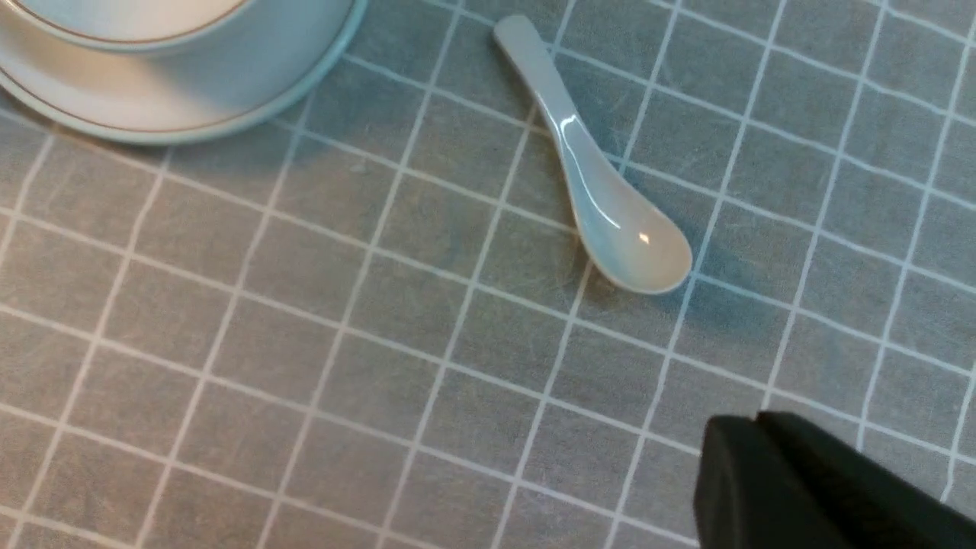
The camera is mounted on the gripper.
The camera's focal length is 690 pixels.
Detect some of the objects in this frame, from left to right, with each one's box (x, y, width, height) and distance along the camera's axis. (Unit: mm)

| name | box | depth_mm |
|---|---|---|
| white plate | [0, 0, 367, 144] | 302 |
| white ceramic spoon | [494, 15, 198, 279] | 306 |

